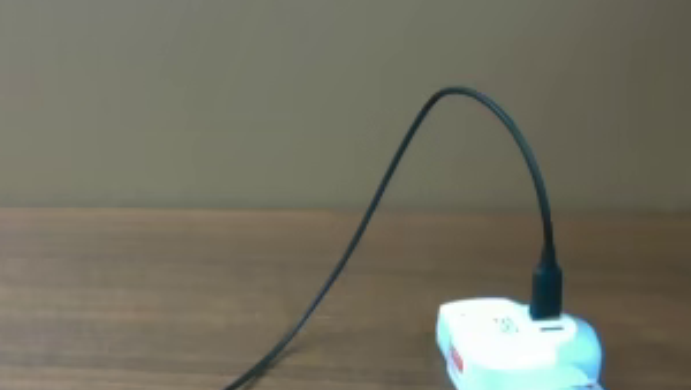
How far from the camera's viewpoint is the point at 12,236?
1.934 feet

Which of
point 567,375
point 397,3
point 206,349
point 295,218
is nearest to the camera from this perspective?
point 567,375

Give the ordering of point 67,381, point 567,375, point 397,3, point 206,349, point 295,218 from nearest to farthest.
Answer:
point 567,375
point 67,381
point 206,349
point 397,3
point 295,218

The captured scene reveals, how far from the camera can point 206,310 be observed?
0.492m

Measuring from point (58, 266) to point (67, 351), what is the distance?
11.9 cm

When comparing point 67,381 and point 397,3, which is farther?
point 397,3

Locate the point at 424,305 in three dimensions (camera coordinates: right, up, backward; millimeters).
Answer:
(52, -75, -505)

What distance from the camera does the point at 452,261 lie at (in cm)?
56.4

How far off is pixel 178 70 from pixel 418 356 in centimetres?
31.1

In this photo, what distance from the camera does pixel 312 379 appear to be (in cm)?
42.5

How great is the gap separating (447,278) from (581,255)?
114mm

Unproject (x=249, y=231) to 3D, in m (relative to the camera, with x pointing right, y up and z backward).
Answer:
(-0.079, -0.030, -0.605)

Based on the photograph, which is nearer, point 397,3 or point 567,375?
point 567,375

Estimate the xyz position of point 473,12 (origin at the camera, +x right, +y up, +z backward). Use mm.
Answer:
(97, 140, -593)

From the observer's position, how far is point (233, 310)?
49.3 cm

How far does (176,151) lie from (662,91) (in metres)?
0.400

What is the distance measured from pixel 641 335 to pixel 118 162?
430 mm

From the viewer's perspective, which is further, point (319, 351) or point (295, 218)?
point (295, 218)

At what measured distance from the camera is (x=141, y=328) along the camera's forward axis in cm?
46.9

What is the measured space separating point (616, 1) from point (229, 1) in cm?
29.6

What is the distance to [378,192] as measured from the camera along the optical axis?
588mm

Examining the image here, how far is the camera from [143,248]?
1.886ft

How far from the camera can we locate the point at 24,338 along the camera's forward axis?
45.7cm
